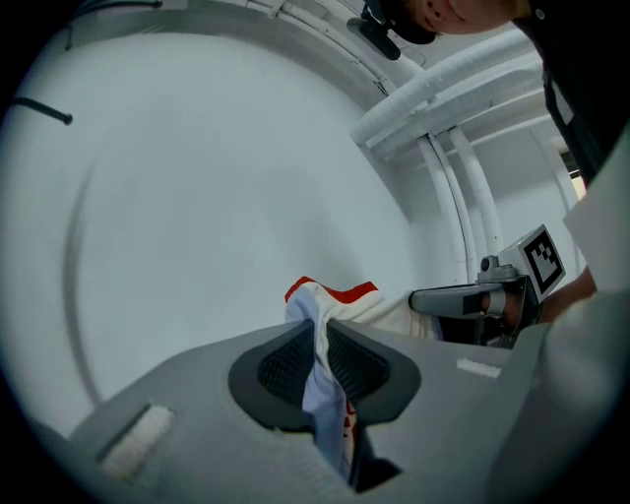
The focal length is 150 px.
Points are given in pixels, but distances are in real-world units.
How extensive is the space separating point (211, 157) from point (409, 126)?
98.8 centimetres

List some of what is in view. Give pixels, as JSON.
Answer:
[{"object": "cloth", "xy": [335, 300]}]

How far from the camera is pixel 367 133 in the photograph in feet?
2.305

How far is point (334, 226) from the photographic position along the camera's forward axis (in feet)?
1.785

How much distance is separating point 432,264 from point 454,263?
0.287 m

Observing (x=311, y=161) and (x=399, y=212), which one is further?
(x=399, y=212)

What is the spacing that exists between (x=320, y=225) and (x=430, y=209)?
0.879m

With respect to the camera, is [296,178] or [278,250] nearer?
[278,250]

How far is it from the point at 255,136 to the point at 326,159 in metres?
0.309

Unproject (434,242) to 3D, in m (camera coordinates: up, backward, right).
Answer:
(0.043, -0.862, 0.778)

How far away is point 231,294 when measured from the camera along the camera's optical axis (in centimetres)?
32.1

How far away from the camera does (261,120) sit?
0.454 m

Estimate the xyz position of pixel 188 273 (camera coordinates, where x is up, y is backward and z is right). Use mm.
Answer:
(-56, -275, -301)

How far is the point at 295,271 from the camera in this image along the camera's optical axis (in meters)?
0.425

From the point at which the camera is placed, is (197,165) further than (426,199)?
No

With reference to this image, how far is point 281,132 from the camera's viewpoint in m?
0.496

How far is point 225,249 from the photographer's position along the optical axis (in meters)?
0.333

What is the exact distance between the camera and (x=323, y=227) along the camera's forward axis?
51.5 cm
